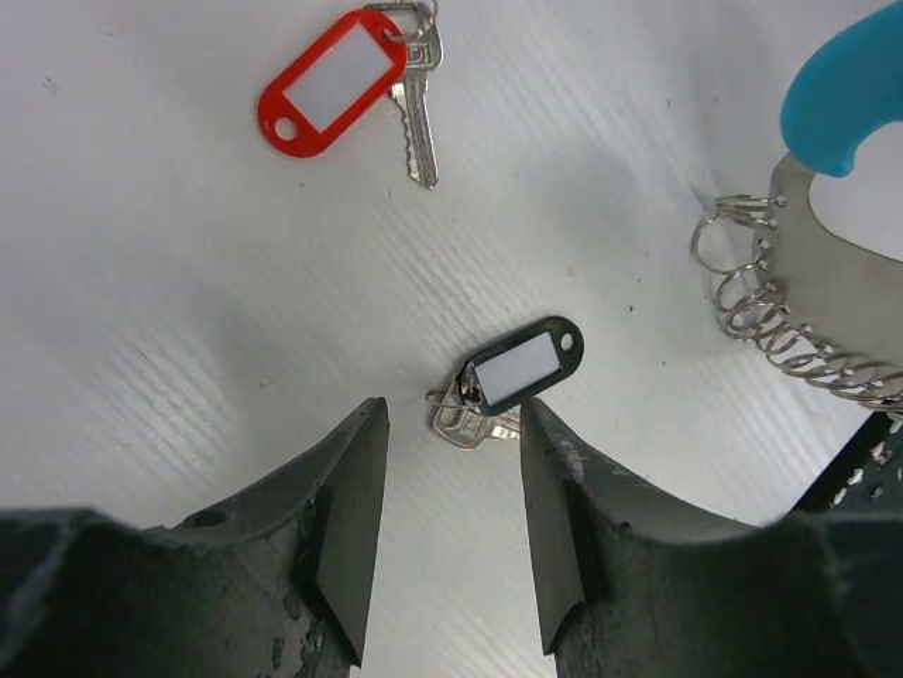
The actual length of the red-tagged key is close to 2 in.
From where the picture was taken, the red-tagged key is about 6 in away.
